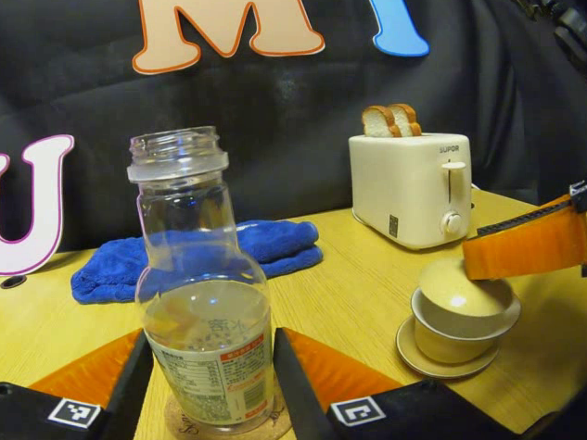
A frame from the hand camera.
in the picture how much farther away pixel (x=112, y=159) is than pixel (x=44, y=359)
257 mm

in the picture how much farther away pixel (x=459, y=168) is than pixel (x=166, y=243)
220 mm

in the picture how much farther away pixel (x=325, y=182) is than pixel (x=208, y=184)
476 mm

